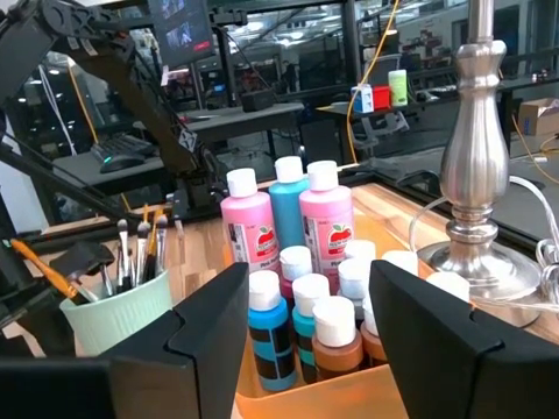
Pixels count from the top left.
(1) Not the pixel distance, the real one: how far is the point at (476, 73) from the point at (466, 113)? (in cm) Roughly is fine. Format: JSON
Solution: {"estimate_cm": 3}
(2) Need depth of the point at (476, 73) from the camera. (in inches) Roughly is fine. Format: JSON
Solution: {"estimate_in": 12}
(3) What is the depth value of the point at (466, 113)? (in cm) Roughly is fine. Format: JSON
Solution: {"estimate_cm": 33}
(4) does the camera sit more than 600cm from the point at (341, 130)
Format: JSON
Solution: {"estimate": false}
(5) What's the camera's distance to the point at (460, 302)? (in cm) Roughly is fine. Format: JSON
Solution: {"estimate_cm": 8}
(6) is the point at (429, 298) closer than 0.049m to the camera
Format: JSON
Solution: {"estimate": false}
